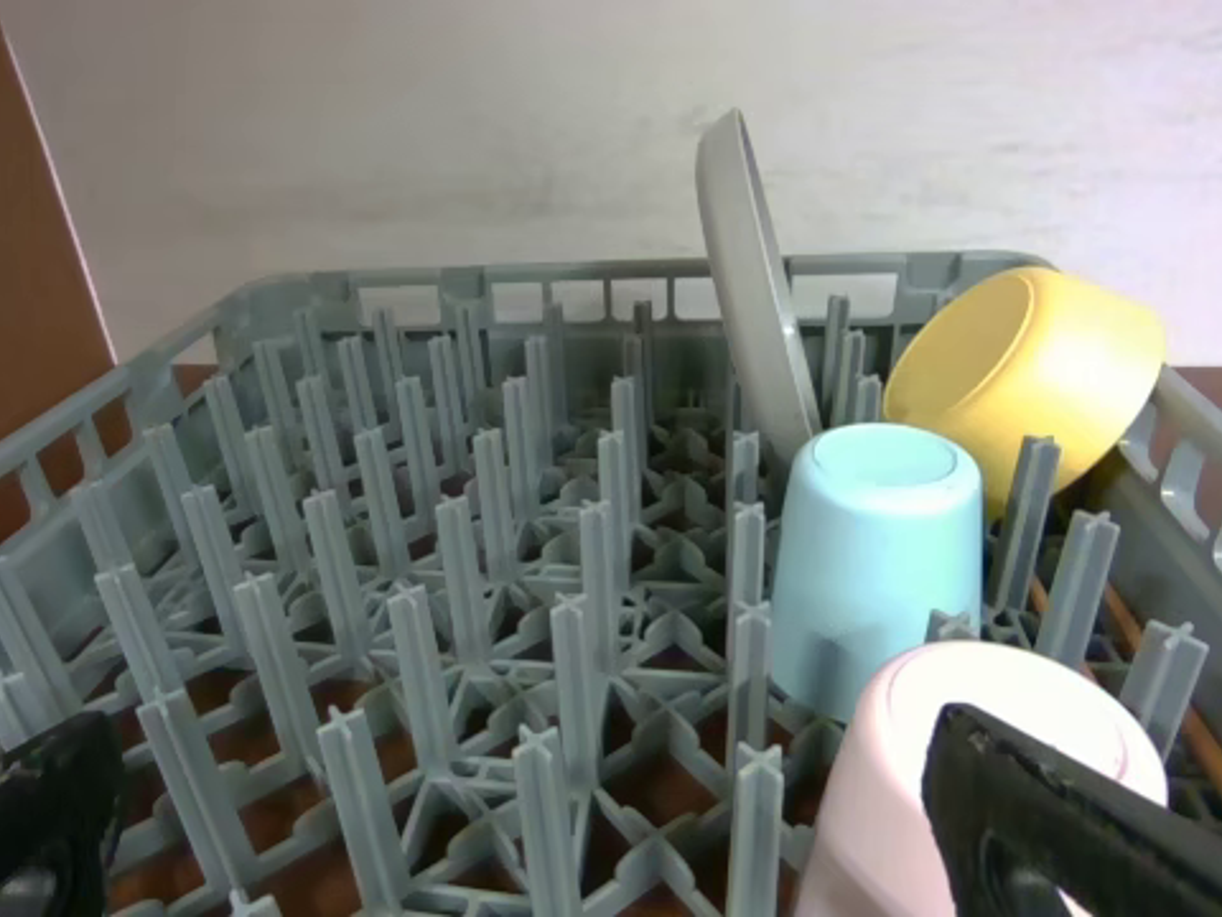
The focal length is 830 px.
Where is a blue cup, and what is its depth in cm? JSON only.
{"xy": [882, 497], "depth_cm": 25.8}
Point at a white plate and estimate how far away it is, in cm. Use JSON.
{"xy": [747, 268], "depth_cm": 31.5}
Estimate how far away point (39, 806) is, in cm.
7.9
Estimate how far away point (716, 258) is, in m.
0.324
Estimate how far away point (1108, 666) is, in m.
0.305
